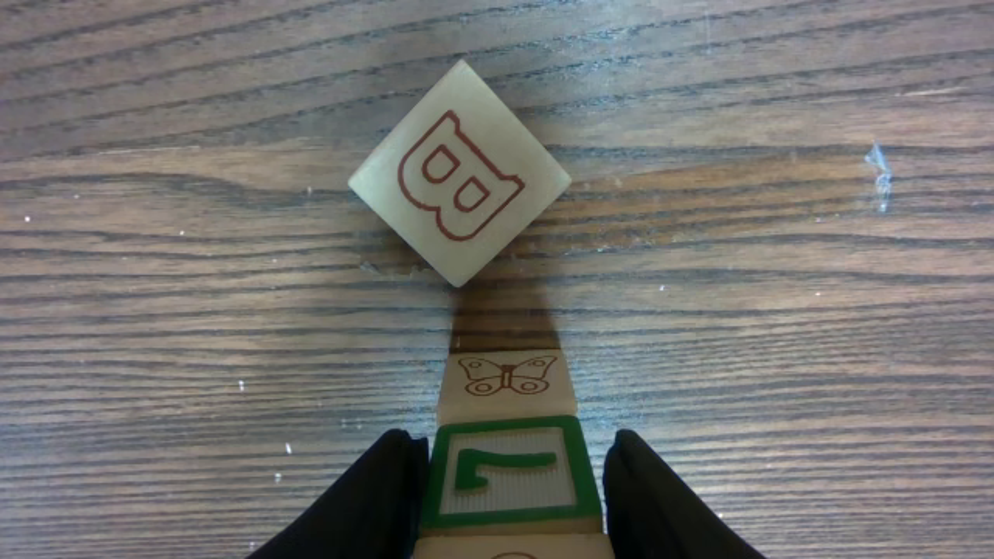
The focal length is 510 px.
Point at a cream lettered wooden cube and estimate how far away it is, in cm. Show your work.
Position in the image: (460, 177)
Edge pixels: (402, 234), (517, 119)
Apparent size = √((517 - 402)² + (234 - 119)²) = 163 px
Physical size ≈ 3.0 cm
Depth = focal length · physical size / apparent size = 510 · 3.0 / 163 = 9.4 cm
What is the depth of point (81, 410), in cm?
14.0
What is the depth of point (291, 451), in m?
0.144
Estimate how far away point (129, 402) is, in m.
0.139
